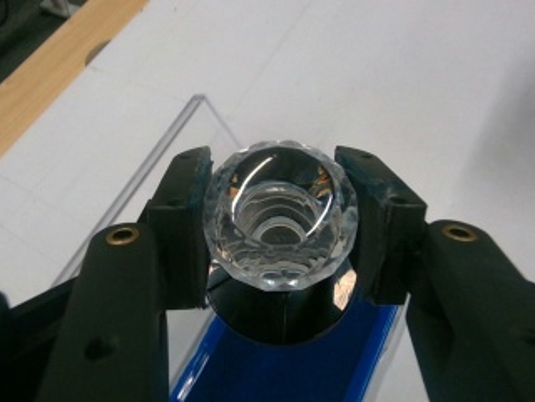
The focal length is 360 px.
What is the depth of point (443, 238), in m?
0.075
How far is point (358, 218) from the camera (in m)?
0.094
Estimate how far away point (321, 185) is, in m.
0.099
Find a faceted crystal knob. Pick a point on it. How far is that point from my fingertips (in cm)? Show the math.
Where the fingertips would meet: pixel (270, 185), depth ~ 10.8 cm
Faceted crystal knob: pixel (268, 186), depth ~ 10.1 cm
Ahead = object depth - fingertip depth = 10.1 - 10.8 = -0.7 cm
Right of the fingertips ~ -0.1 cm
Down from the fingertips ~ 0.1 cm
Distance = sqrt(ahead**2 + right**2 + down**2) = sqrt((-0.7)**2 + (-0.1)**2 + 0.1**2) = 0.7 cm
